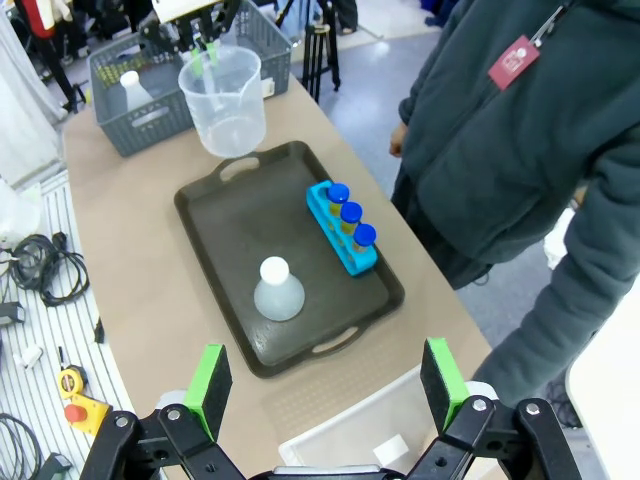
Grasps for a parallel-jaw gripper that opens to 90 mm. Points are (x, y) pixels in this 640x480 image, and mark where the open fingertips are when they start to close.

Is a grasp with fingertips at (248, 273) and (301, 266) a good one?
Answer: Yes

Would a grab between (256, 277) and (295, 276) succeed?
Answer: Yes

